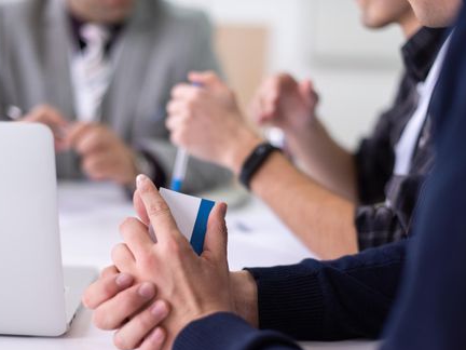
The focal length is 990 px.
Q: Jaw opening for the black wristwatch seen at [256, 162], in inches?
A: approximately 0.7 in
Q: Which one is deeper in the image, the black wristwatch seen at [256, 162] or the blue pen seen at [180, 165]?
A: the blue pen
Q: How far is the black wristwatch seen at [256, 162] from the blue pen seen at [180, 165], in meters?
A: approximately 0.257 m
